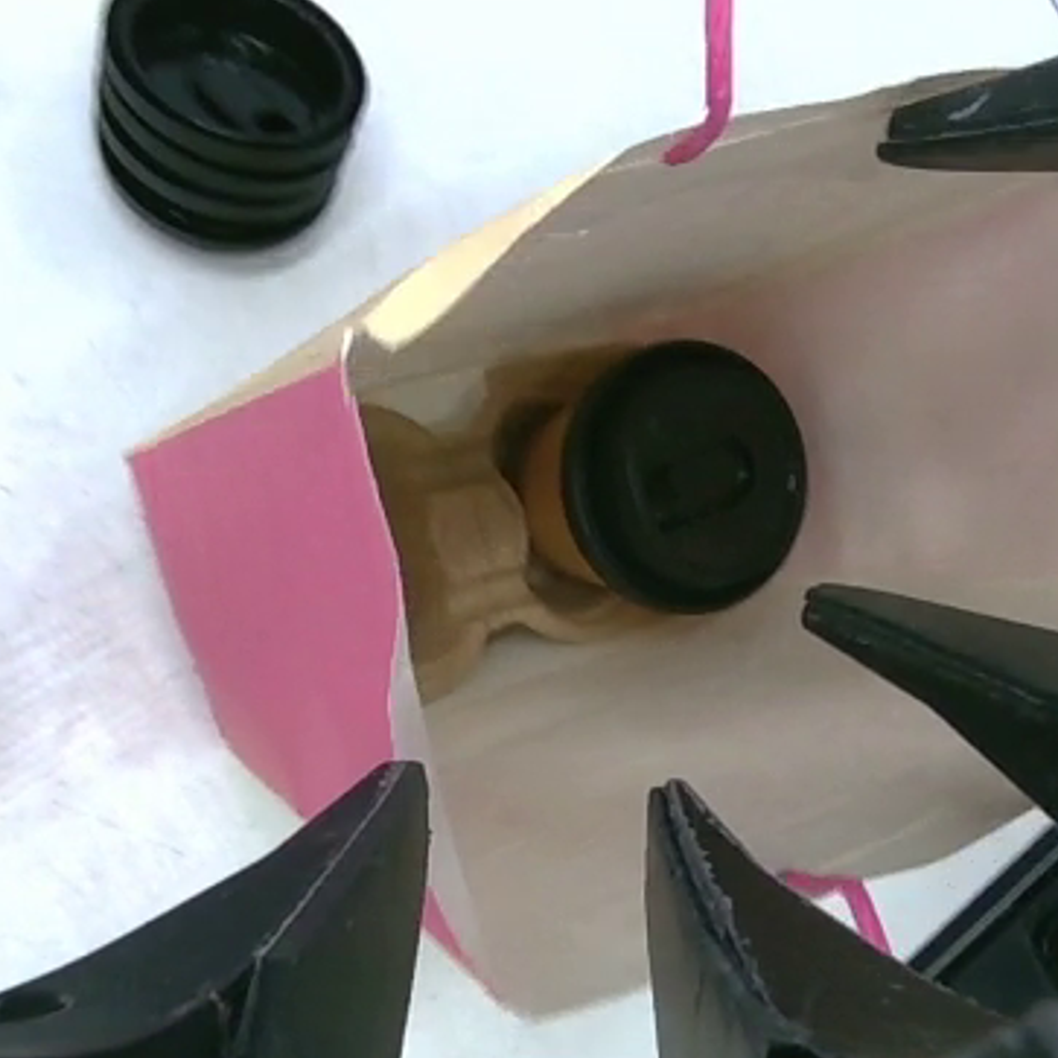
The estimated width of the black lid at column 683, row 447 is 82 mm.
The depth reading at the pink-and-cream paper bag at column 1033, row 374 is 307 mm.
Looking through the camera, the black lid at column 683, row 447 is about 366 mm away.
